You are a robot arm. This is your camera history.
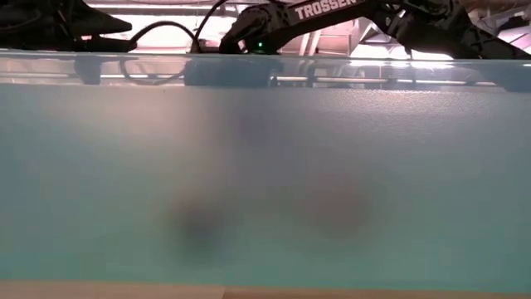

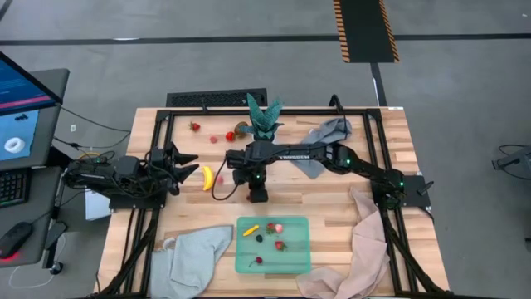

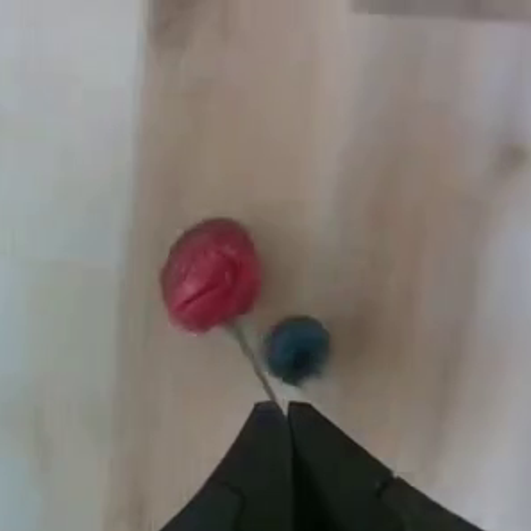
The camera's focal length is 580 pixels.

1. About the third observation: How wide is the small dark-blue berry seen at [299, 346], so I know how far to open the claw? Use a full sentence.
The width of the small dark-blue berry seen at [299, 346] is 0.014 meters.
